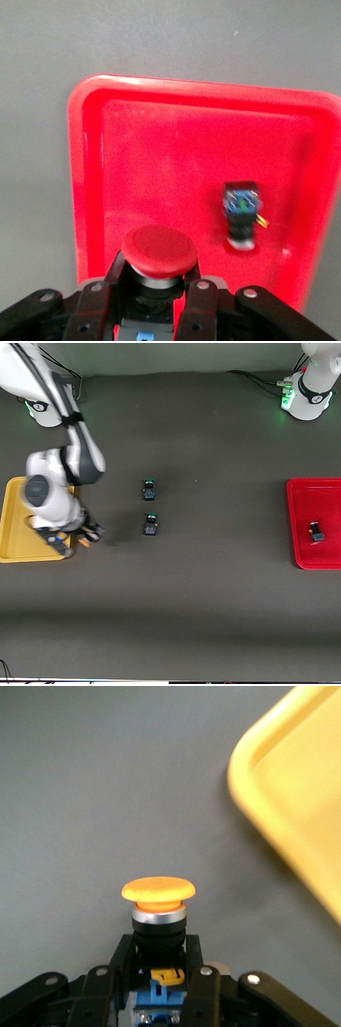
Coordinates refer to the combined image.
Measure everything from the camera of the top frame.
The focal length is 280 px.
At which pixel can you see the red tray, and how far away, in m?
(158, 142), 0.291 m

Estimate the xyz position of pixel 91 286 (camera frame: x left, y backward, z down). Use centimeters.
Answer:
(3.4, -11.9, 5.0)

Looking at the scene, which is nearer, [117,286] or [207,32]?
[117,286]

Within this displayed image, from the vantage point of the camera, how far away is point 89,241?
0.317 meters

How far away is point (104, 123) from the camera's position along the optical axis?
28.9 cm

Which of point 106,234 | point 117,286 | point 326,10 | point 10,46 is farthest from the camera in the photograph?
point 106,234

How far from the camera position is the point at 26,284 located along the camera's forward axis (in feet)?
1.228

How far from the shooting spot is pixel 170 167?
0.299 metres

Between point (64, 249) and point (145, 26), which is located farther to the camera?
point (64, 249)

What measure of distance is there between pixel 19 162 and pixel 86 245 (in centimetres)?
12.3

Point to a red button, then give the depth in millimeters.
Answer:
[158,255], 134 millimeters

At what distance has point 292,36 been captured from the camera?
0.816 feet

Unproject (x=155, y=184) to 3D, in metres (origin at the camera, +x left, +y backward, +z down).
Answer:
(0.017, -0.307, 0.015)

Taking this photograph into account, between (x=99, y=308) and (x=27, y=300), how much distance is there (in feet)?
0.107

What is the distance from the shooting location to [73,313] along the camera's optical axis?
96 mm

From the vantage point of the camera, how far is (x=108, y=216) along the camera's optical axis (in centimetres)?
32.4

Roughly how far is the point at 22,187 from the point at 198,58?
9.68 inches

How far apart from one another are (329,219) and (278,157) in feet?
0.317

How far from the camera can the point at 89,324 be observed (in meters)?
0.088
